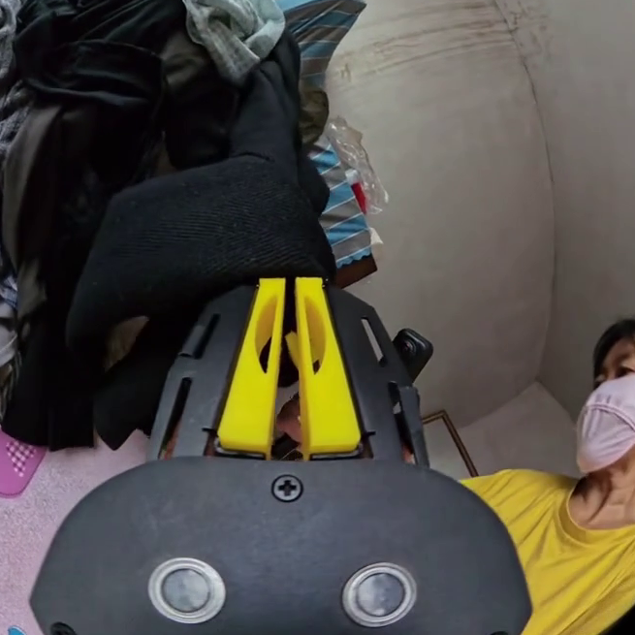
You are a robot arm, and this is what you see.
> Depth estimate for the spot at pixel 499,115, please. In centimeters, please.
128.9 centimeters from the camera.
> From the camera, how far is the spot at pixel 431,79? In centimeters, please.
117.0 centimeters or so.
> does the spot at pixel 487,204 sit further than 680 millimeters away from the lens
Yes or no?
yes
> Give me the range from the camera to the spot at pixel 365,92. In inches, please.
That's 47.1 inches.
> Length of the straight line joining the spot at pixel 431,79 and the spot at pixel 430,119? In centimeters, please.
It's about 26.1 centimeters.
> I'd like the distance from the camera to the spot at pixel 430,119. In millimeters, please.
The depth is 1303 millimeters.
